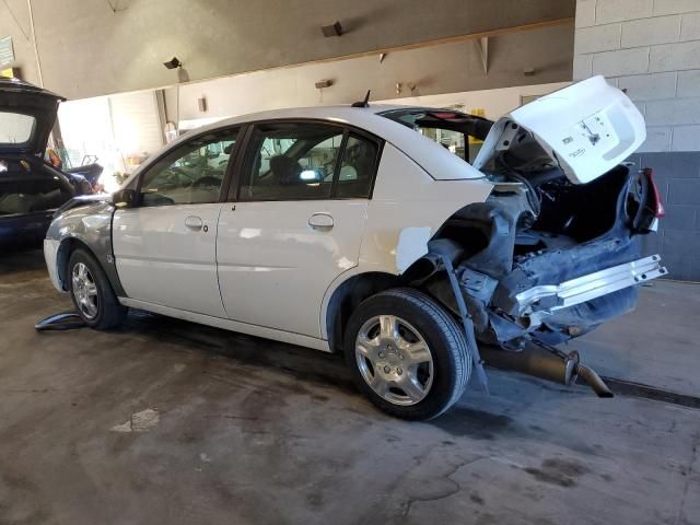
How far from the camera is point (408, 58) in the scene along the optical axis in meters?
13.9

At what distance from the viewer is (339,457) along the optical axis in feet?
7.82

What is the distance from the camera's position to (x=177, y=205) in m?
3.36

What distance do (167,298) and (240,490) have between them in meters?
1.76

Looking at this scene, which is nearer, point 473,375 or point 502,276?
point 502,276

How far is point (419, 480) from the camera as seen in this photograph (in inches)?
86.4

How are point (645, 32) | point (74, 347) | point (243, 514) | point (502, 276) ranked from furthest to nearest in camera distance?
point (645, 32)
point (74, 347)
point (502, 276)
point (243, 514)

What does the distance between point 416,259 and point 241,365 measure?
1628mm

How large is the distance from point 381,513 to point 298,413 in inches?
34.9

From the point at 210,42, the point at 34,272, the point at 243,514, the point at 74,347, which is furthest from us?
the point at 210,42

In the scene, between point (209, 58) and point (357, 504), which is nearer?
point (357, 504)

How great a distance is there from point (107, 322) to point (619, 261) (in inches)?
147

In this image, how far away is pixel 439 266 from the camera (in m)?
2.42

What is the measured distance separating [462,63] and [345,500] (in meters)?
13.3

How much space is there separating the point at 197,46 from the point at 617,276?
333 inches

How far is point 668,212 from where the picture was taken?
4.92 metres

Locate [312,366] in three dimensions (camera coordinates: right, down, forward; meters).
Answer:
(-0.25, 0.69, 3.38)

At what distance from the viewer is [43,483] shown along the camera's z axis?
2.29 metres

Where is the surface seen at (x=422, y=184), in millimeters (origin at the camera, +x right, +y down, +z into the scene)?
(351, -378, 2457)

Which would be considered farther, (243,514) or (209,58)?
(209,58)

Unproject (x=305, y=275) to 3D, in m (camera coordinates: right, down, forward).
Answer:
(-0.24, 0.07, 2.78)

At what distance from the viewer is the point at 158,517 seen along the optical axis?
205cm

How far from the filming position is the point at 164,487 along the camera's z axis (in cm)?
223
